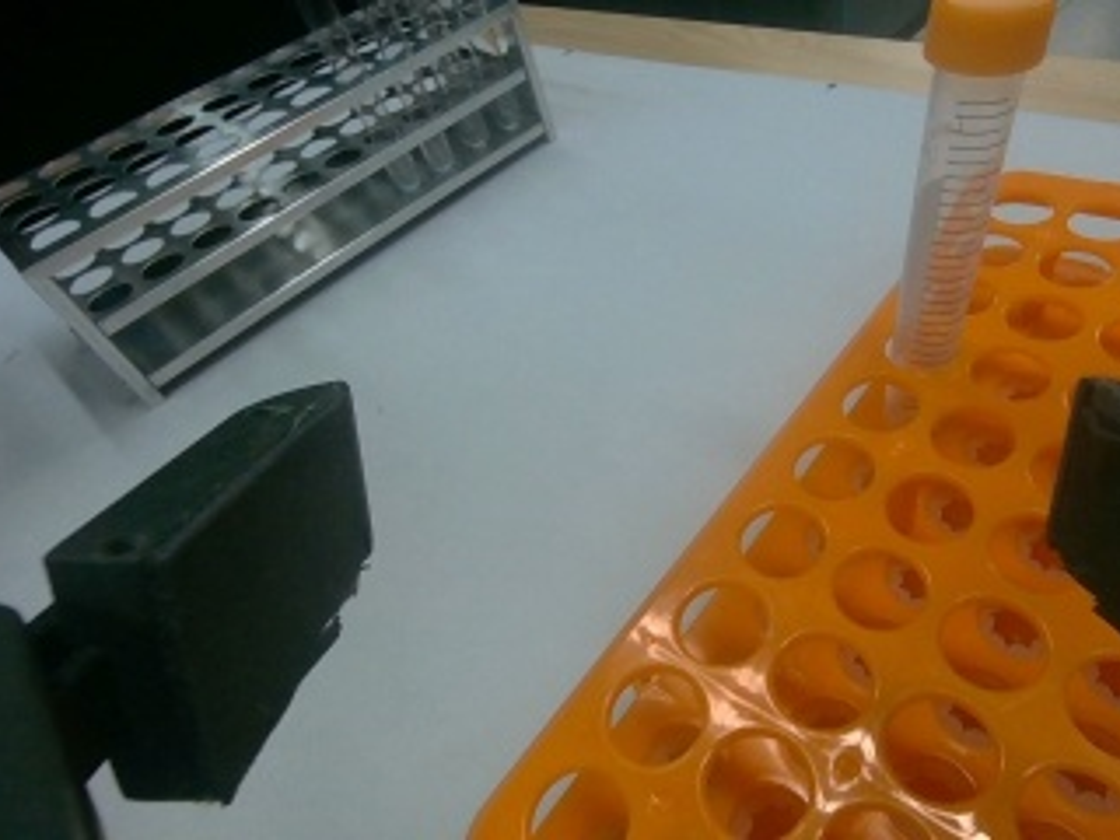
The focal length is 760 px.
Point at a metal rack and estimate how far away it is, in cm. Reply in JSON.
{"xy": [176, 225], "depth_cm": 32.6}
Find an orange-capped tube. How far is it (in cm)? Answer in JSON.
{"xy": [985, 68], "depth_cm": 13.5}
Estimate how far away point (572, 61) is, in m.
0.490
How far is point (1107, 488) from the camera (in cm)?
8.1
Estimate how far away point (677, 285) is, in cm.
31.1
